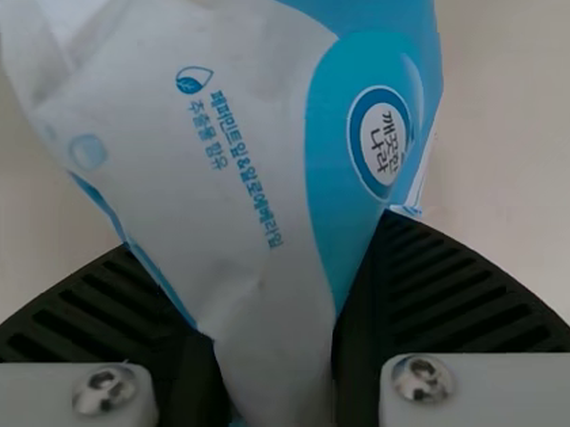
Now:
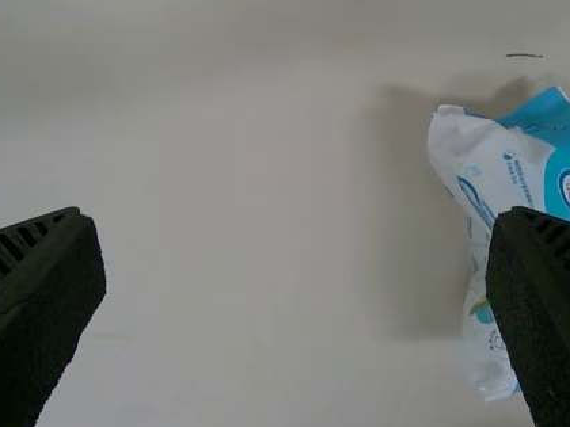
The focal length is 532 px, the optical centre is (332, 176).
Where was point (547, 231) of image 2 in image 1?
on the gripper
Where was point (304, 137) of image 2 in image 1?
out of view
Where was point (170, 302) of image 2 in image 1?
out of view
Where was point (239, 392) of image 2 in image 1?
out of view
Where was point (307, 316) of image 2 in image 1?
out of view
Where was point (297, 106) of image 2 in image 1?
out of view
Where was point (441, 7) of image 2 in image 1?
out of view
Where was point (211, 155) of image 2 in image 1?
out of view
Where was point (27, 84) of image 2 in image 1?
out of view
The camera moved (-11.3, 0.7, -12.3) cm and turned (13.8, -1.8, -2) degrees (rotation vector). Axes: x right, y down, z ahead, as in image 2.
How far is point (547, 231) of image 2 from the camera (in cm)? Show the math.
Match in image 1: it moves with the camera, so can't triangulate
Depth ~ 10.3 cm
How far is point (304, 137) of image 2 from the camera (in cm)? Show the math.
Match in image 1: out of view, so can't triangulate
Depth ~ 27.4 cm
